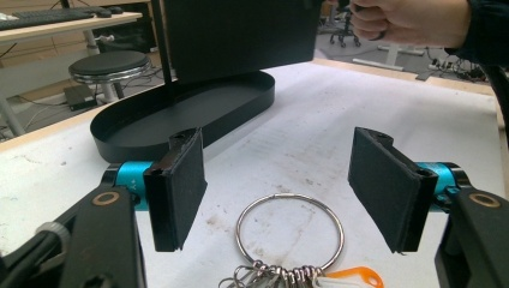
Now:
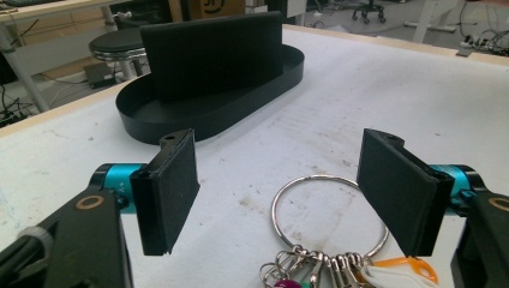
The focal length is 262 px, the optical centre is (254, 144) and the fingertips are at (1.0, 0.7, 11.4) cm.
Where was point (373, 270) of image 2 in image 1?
[325, 281]
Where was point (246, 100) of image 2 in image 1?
[218, 123]
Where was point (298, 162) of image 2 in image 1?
[264, 182]
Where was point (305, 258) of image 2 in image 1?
[264, 273]
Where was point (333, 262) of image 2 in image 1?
[289, 275]
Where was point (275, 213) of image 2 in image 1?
[240, 231]
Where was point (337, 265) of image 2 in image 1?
[293, 278]
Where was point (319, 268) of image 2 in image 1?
[276, 281]
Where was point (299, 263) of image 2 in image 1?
[258, 277]
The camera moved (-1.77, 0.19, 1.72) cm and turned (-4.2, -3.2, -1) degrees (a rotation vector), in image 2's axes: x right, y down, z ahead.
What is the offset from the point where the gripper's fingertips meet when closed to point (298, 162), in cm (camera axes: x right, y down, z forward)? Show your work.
In image 1: (264, 182)
Lens distortion: small
With the camera's turn undone = (264, 182) rotated by (4.2, 3.2, 1) degrees = (278, 163)
Disparity in x = 278 - 298 = -20 px
Pixels from centre = 278 - 254 = 24 px
Depth = (focal length × move right - pixels from centre × move ahead) / disparity = (262 × (-1.77) - 24 × 1.72) / (-20) = (-463.74 - 41.28) / (-20) = -505.02 / (-20) = 25.3 cm
Right of the camera = (x - centre x) × depth / focal length = (298 - 254) × 25.3 / 262 = 4.2 cm
Down from the camera = (y - centre y) × depth / focal length = (162 - 144) × 25.3 / 262 = 1.7 cm
Offset = (right, down, depth) - fingertips = (4.2, 1.7, 25.3) - (1.0, 0.7, 11.4) = (3.2, 1.0, 13.9) cm
Between the fingers? no
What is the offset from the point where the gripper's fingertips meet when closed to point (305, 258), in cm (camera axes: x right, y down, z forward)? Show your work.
In image 1: (264, 273)
Lens distortion: small
With the camera's turn undone = (264, 273) rotated by (4.2, 3.2, 1) degrees = (276, 251)
Disparity in x = 276 - 305 = -29 px
Pixels from centre = 276 - 254 = 22 px
Depth = (focal length × move right - pixels from centre × move ahead) / disparity = (262 × (-1.77) - 22 × 1.72) / (-29) = (-463.74 - 37.84) / (-29) = -501.58 / (-29) = 17.3 cm
Right of the camera = (x - centre x) × depth / focal length = (305 - 254) × 17.3 / 262 = 3.4 cm
Down from the camera = (y - centre y) × depth / focal length = (258 - 144) × 17.3 / 262 = 7.5 cm
Offset = (right, down, depth) - fingertips = (3.4, 7.5, 17.3) - (1.0, 0.7, 11.4) = (2.4, 6.8, 5.9) cm
Between the fingers? no
